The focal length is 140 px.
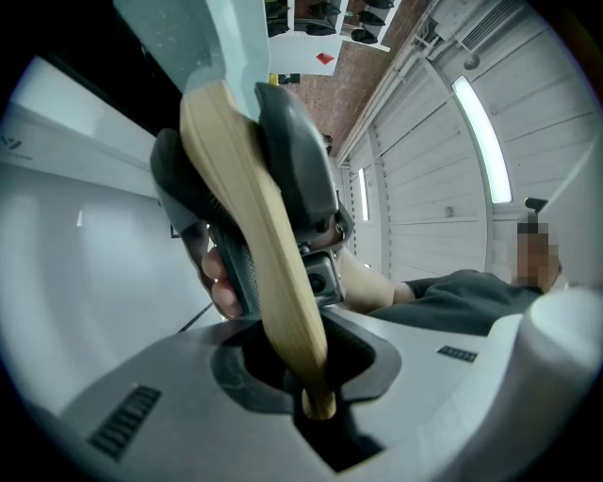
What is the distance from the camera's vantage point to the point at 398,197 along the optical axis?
7.468 ft

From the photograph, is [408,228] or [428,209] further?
[408,228]

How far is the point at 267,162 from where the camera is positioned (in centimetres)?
6.0

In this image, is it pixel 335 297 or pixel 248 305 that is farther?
pixel 335 297

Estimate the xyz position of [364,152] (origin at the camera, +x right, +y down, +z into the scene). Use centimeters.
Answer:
(153.5, -218.4, 305.6)

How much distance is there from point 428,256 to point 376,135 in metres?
2.681

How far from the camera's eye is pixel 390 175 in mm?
2381

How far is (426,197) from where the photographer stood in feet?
5.401

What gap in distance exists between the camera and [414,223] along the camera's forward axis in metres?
1.963

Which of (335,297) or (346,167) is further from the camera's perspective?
(346,167)

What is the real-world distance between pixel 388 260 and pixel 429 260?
3.285 ft

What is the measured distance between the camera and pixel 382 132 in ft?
7.470

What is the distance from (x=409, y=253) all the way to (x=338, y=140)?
3304mm

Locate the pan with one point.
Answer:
[216, 48]

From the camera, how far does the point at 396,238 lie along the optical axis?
2.452 meters

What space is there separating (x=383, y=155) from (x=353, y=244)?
8.545 feet

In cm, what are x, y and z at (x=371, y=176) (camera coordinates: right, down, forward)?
(161.5, -149.6, 296.8)

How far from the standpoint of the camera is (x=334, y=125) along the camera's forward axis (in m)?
2.730
